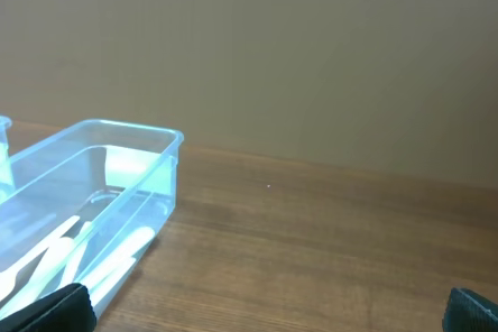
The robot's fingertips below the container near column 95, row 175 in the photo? yes
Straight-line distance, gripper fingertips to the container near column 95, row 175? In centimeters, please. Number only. 44.0
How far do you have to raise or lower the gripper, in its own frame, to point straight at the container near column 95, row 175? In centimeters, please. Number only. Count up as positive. -13.1
